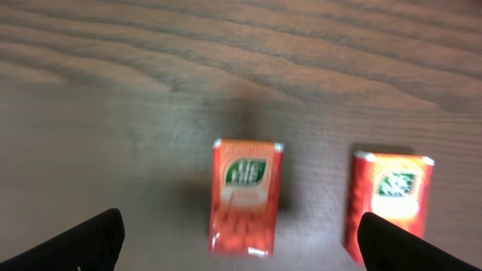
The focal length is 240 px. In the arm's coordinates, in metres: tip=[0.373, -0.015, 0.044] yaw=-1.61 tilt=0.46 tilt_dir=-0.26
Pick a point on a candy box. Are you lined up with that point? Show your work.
Candy box: at (246, 165)
Going straight down, the gripper lands at: (233, 202)
Offset right in the image ≈ 0.006 m
Offset up in the image ≈ 0.019 m
Image right, in the arm's axes = (cos(yaw), sin(yaw)) = (cos(-1.61), sin(-1.61)) = (-0.039, -0.999)
Image up, in the arm's axes = (-sin(yaw), cos(yaw)) = (0.999, -0.039)
Move = offset right * image right + offset up * image up = 0.006 * (-0.039, -0.999) + 0.019 * (0.999, -0.039) = (0.019, -0.007) m
Goal = tip + move = (0.373, -0.015) + (0.019, -0.007) = (0.392, -0.022) m
Length of the move = sqrt(0.019^2 + (-0.007)^2) = 0.02025 m
Lined up (within 0.02 m)? 0.02025 >= 0.02, so no
